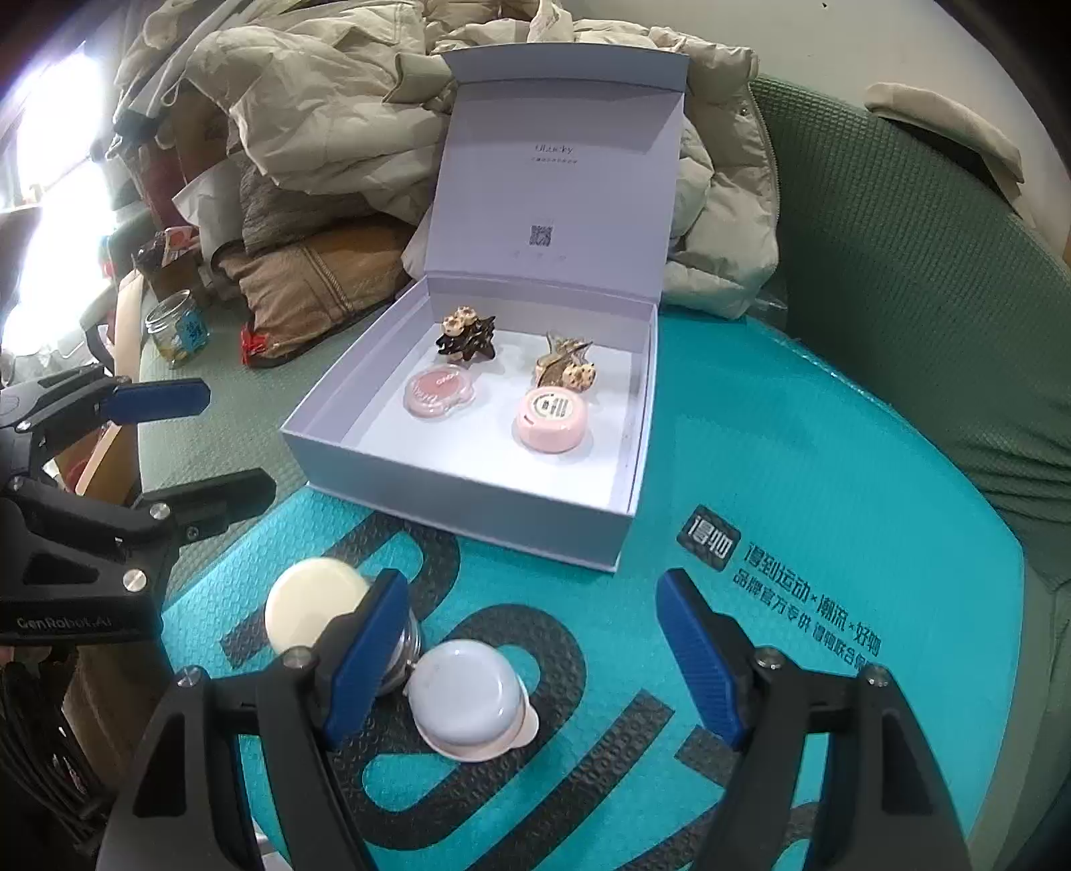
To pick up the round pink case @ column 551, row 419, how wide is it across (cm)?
It's about 5 cm across.
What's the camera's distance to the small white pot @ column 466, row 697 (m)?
I'd say 0.13 m.
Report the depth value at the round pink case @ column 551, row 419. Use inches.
11 in or so.
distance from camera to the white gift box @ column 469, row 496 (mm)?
215 mm.
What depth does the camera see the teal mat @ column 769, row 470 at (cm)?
28 cm.
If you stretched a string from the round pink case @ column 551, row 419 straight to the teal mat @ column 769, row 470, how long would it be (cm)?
Estimated: 18 cm.
